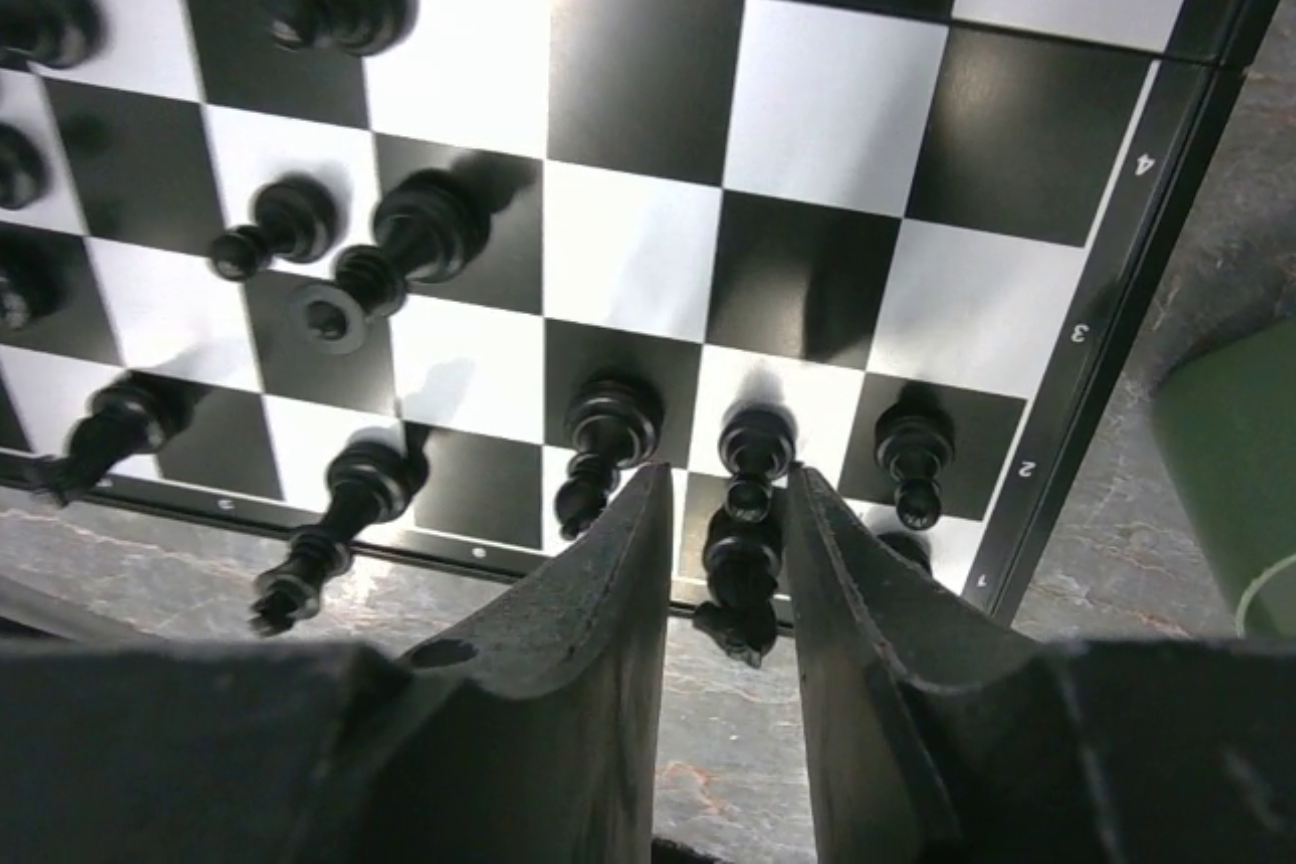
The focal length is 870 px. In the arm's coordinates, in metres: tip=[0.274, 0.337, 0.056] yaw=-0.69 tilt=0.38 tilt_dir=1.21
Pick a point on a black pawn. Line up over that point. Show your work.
Black pawn: at (290, 232)
Where the gripper would land: (746, 400)
Gap right in the image ≈ -0.082 m
Gap up in the image ≈ 0.036 m
Image right, in the arm's axes = (cos(yaw), sin(yaw)) = (cos(-0.69), sin(-0.69)) = (0.771, -0.637)
Image up, in the arm's axes = (-sin(yaw), cos(yaw)) = (0.637, 0.771)
Move = gap right × image right + gap up × image up = -0.082 × (0.771, -0.637) + 0.036 × (0.637, 0.771) = (-0.040, 0.080) m
Target = tip + move = (0.274, 0.337) + (-0.040, 0.080) = (0.234, 0.417) m
Length of the move = √((-0.040)² + 0.080²) = 0.089 m
Already lined up (within 0.02 m)? 0.089 ≥ 0.02, so no
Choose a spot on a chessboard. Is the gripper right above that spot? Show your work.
Chessboard: at (828, 121)
Where the gripper would land: (746, 400)
Gap right in the image ≈ 0.014 m
Gap up in the image ≈ 0.056 m
Image right, in the arm's axes = (cos(yaw), sin(yaw)) = (cos(-0.69), sin(-0.69)) = (0.771, -0.637)
Image up, in the arm's axes = (-sin(yaw), cos(yaw)) = (0.637, 0.771)
Move = gap right × image right + gap up × image up = 0.014 × (0.771, -0.637) + 0.056 × (0.637, 0.771) = (0.046, 0.034) m
Target = tip + move = (0.274, 0.337) + (0.046, 0.034) = (0.320, 0.371) m
Length of the move = √(0.046² + 0.034²) = 0.057 m
Lined up (within 0.02 m)? 0.057 ≥ 0.02, so no
